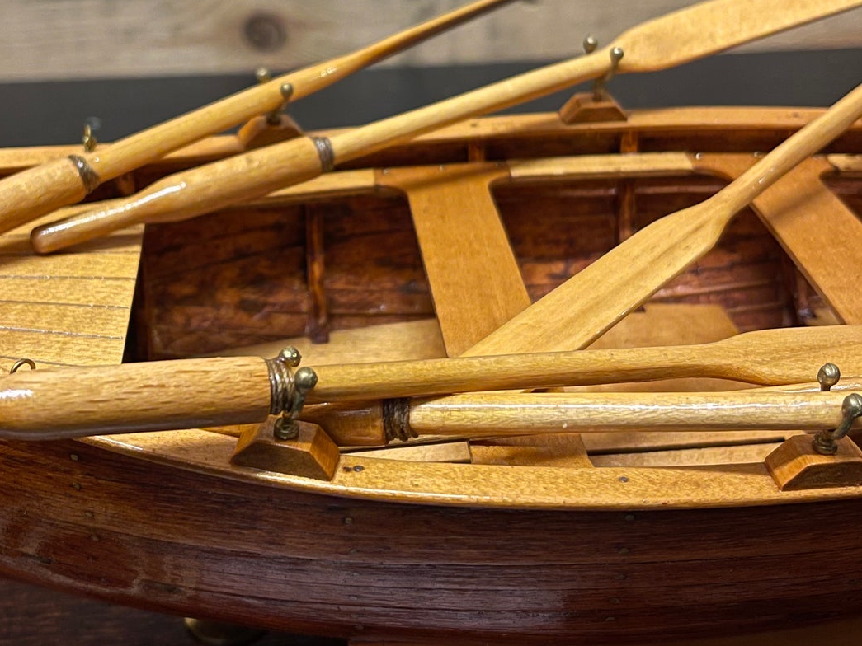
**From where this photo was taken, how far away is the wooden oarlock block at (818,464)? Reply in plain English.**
Seen from the camera, the wooden oarlock block at (818,464) lies at a depth of 33.0 cm.

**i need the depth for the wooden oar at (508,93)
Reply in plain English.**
The range from the camera to the wooden oar at (508,93) is 42.5 cm.

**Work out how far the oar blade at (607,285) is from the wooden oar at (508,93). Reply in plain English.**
Measured point to point, the oar blade at (607,285) and the wooden oar at (508,93) are 6.4 cm apart.

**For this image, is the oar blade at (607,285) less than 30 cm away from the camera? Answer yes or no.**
No

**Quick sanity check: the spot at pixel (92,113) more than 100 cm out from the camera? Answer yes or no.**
No

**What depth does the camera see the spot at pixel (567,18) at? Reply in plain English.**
The distance from the camera to the spot at pixel (567,18) is 50.6 cm.

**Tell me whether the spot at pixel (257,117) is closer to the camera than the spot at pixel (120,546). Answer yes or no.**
No

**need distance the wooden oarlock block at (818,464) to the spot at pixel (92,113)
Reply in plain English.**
Measured in 3D, the distance from the wooden oarlock block at (818,464) to the spot at pixel (92,113) is 24.1 cm.

